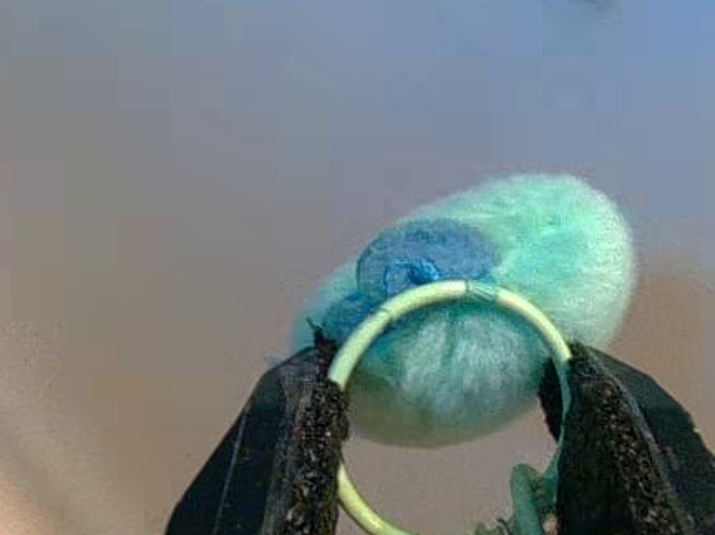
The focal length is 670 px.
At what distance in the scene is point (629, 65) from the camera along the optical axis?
16.4cm

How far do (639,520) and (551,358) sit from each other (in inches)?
1.37

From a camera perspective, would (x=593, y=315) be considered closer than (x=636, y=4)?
Yes

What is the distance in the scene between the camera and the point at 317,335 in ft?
0.36

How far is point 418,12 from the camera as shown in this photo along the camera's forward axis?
18.7cm

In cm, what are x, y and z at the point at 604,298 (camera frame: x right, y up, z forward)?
(4.3, -0.6, 11.6)

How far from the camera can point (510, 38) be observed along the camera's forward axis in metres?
0.18

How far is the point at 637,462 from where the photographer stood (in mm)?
78

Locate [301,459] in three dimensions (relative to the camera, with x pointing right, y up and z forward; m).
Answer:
(-0.007, -0.023, 0.081)

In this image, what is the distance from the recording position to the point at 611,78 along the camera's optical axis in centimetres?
16.8

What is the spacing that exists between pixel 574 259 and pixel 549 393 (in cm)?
2.4

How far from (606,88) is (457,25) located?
44mm

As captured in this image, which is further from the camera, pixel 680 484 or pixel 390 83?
pixel 390 83

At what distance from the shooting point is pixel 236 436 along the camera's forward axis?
0.09 metres

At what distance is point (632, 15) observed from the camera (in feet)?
0.52

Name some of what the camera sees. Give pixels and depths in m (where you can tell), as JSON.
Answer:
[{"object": "green key ring", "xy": [433, 413]}, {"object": "teal pompom", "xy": [491, 312], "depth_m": 0.106}]

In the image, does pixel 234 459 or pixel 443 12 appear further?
pixel 443 12
